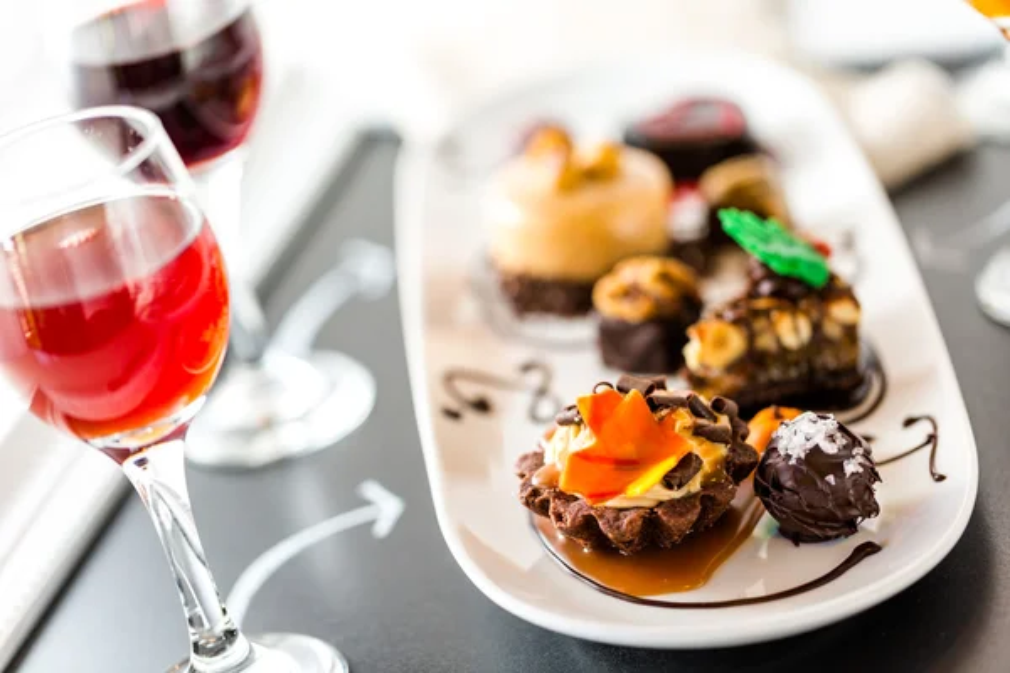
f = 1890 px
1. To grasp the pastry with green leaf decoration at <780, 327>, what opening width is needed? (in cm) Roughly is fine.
6 centimeters
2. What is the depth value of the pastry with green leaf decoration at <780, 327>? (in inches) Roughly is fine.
24 inches
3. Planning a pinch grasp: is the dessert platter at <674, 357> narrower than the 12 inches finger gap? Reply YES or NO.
YES
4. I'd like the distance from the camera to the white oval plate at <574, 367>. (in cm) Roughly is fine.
68 centimeters
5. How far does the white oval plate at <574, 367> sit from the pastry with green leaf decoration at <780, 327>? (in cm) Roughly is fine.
10 centimeters
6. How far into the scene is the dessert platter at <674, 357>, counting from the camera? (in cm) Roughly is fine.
67 centimeters
